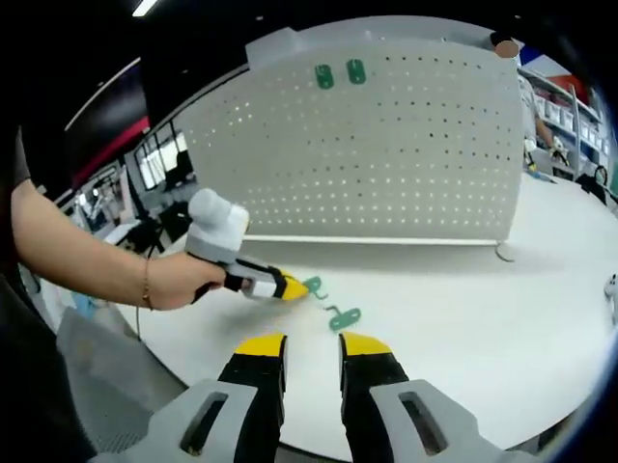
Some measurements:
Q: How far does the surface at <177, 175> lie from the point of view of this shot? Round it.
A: 237cm
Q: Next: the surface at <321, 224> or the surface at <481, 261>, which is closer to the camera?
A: the surface at <481, 261>
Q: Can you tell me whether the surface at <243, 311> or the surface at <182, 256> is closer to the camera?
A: the surface at <182, 256>
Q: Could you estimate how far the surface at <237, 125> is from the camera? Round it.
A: 34cm
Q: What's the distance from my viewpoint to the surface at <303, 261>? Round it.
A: 39cm
